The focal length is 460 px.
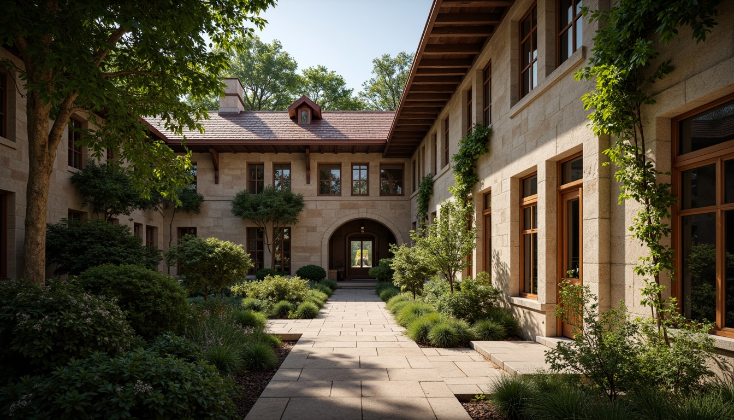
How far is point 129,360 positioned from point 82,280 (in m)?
3.27

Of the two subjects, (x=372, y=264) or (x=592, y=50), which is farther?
(x=372, y=264)

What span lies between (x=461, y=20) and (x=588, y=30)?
301cm

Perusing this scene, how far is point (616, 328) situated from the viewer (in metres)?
4.81

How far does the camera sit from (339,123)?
62.8ft

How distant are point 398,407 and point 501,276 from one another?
4.57 metres

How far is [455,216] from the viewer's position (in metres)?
9.45

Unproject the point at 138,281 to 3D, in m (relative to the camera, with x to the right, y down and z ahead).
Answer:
(-2.92, 0.92, 5.91)

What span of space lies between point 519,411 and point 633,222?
218 cm

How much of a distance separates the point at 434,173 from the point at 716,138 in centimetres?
1001

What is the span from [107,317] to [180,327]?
2077 mm

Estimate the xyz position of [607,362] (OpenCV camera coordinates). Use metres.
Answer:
(1.95, 1.24, 3.75)

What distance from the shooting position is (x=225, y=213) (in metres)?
18.3

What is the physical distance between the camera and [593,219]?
5.13 meters

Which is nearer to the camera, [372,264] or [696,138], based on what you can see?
[696,138]

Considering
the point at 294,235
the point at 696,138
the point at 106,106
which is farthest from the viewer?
the point at 294,235

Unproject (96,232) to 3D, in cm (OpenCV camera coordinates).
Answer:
(-584, 49, 999)

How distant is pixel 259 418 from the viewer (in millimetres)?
3844

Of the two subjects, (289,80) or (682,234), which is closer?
(682,234)

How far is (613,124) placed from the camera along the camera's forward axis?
14.7 ft

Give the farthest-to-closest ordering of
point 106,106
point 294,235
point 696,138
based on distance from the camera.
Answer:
1. point 294,235
2. point 106,106
3. point 696,138

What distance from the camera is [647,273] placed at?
13.9 ft

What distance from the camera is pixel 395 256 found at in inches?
475
